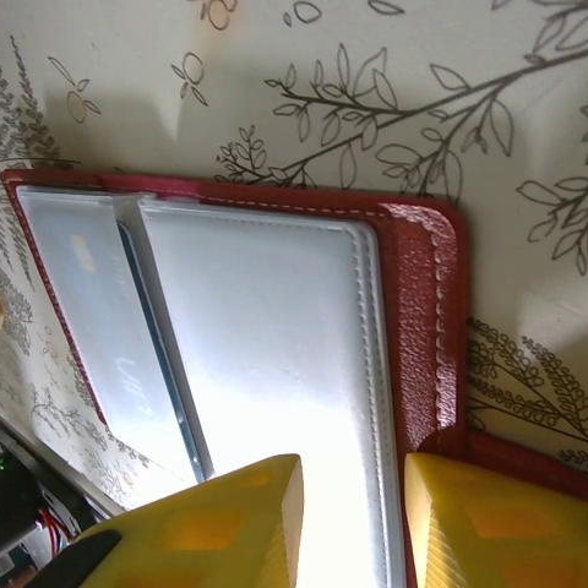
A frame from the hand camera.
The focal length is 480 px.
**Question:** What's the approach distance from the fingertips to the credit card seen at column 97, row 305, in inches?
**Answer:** Along the gripper's pointing direction, the credit card seen at column 97, row 305 lies ahead of the fingertips by 2.3 in.

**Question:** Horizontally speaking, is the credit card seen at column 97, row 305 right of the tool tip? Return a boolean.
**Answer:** False

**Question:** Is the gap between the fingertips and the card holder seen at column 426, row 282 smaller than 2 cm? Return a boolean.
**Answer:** False

